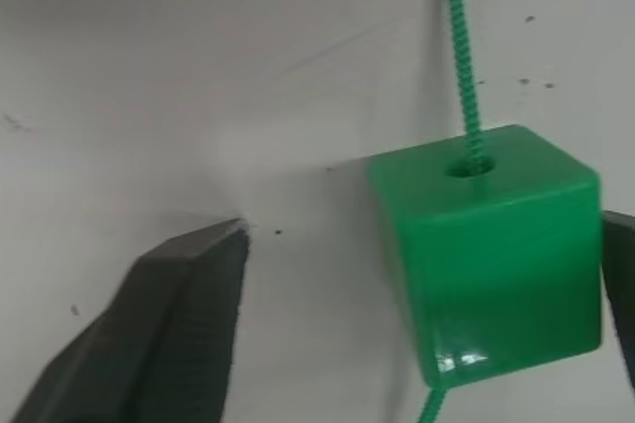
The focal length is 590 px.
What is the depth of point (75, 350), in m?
0.07
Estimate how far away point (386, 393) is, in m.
0.12
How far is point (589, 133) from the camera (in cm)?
10.9
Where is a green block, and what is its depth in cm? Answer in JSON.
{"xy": [493, 251], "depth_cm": 8.3}
